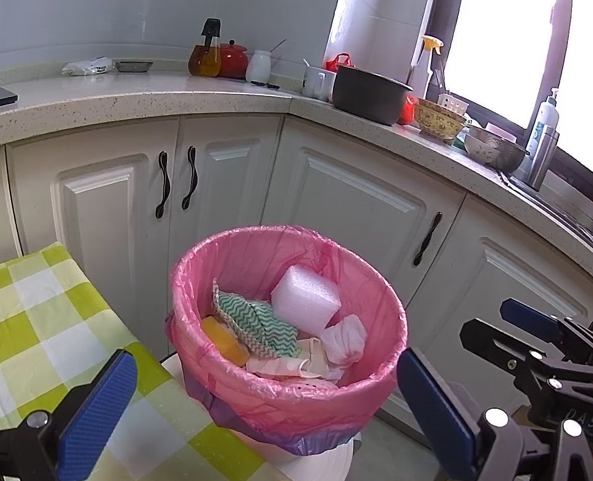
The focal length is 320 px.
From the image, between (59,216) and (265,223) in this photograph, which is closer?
(59,216)

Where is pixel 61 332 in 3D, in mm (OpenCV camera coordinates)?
(-240, 92, 250)

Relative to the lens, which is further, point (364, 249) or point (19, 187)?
point (364, 249)

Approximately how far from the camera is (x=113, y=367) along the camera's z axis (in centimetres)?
8.1

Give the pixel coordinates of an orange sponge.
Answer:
(224, 346)

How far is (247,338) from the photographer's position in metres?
0.347

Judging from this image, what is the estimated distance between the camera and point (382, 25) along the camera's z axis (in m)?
0.998

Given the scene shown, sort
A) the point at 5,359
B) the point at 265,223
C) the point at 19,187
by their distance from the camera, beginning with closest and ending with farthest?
1. the point at 5,359
2. the point at 19,187
3. the point at 265,223

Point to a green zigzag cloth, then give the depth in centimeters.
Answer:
(256, 324), 34.9 centimeters

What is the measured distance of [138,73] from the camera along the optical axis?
0.736m

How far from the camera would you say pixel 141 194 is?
0.498m

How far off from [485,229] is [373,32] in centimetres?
91.8

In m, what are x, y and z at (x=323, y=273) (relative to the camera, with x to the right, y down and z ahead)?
(0.035, 0.042, 0.412)

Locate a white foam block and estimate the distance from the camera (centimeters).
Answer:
(306, 297), 35.1 centimeters

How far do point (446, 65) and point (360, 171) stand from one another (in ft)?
2.768

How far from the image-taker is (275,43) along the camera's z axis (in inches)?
34.96

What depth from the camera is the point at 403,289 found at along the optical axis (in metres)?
0.698

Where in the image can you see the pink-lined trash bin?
(289,383)

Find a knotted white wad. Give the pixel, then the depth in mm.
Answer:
(344,337), 360 mm

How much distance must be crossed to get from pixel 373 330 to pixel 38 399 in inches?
14.13

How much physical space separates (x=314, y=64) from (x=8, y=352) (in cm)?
97.4

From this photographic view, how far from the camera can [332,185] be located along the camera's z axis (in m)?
0.719
